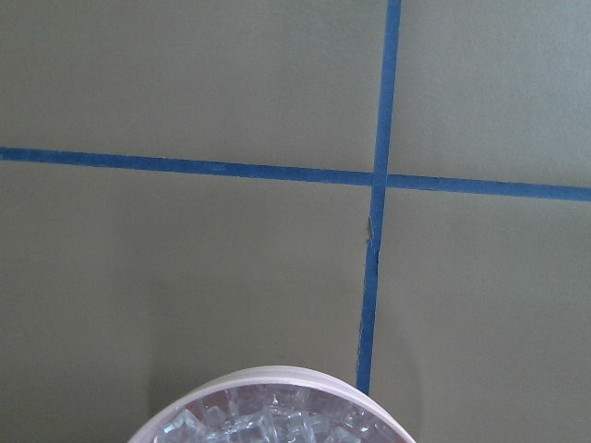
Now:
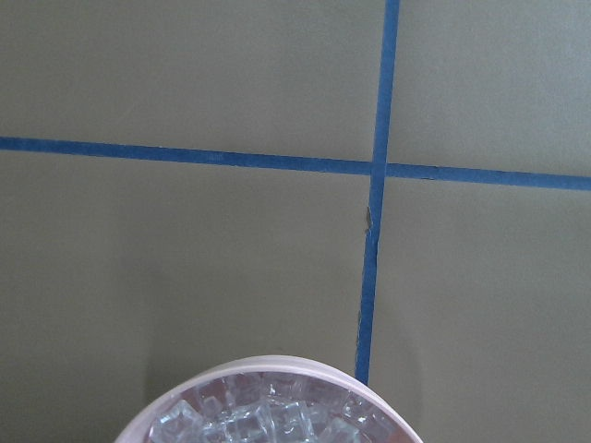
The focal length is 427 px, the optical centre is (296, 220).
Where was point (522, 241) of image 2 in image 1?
[521, 251]
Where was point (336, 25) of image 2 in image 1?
[338, 37]
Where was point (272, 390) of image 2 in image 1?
[275, 401]
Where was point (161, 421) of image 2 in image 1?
[164, 431]
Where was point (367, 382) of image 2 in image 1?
[368, 390]
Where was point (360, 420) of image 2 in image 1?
[362, 430]
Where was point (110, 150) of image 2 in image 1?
[113, 161]
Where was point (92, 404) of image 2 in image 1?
[96, 413]
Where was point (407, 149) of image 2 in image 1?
[408, 161]
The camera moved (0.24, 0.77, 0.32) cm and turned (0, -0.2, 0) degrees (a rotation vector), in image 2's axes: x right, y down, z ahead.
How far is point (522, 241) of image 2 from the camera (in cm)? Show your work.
Same point in image 1: (521, 251)
Lens distortion: small
With the camera's turn undone = (521, 251) rotated by (0, 0.2, 0) degrees = (523, 251)
Disparity in y = 251 - 241 = 10 px
Pixels from centre = 251 - 220 = 31 px
Depth = (focal length × move down - pixels from centre × move ahead) / disparity = (427 × 0.77 - 31 × 0.32) / 10 = (328.79 - 9.92) / 10 = 318.87 / 10 = 31.9 cm
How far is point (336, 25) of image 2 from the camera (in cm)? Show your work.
Same point in image 1: (338, 37)
Lens distortion: small
With the camera's turn undone = (338, 37) rotated by (0, 0.2, 0) degrees = (340, 37)
Disparity in y = 37 - 25 = 12 px
Pixels from centre = 37 - 220 = -183 px
Depth = (focal length × move down - pixels from centre × move ahead) / disparity = (427 × 0.77 - (-183) × 0.32) / 12 = (328.79 - (-58.56)) / 12 = 387.35 / 12 = 32.3 cm
